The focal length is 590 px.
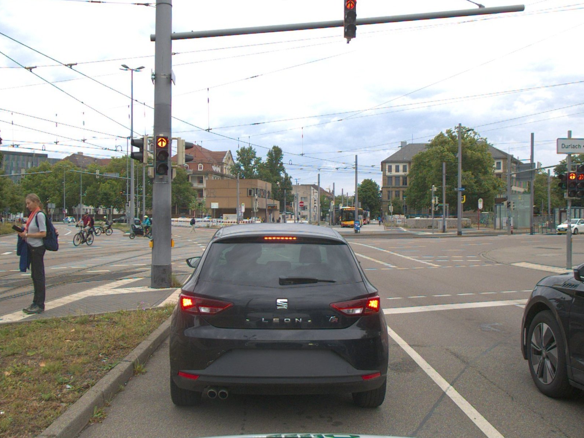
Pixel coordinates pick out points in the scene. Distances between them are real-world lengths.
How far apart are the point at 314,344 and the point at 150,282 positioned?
10701mm

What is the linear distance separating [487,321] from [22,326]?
6874 millimetres

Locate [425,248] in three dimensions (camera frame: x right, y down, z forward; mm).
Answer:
(7000, 1484, 31006)

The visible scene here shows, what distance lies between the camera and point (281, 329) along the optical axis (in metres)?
4.12

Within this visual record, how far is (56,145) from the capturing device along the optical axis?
32.4m

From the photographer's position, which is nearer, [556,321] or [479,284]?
[556,321]

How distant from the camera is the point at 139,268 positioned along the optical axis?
18.9m

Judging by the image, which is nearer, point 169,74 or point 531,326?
point 531,326

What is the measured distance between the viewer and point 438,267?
67.0ft

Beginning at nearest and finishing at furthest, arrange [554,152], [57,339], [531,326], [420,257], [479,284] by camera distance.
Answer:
[531,326]
[57,339]
[479,284]
[554,152]
[420,257]

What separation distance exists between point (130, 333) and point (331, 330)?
3776 mm

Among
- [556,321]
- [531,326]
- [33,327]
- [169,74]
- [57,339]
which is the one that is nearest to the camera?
[556,321]

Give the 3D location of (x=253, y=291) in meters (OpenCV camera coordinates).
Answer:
(-0.28, 0.50, 4.20)

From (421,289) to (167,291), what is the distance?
5.75 m

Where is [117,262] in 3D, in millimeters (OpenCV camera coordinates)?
(-6322, 1518, 21270)

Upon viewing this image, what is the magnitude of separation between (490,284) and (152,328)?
33.4ft

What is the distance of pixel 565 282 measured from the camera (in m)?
5.25

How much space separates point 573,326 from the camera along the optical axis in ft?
16.1

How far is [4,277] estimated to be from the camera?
16.3 meters

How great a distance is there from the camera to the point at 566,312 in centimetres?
498

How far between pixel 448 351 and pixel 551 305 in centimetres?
186

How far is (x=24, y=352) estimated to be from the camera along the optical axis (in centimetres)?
616

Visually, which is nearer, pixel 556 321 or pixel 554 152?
pixel 556 321
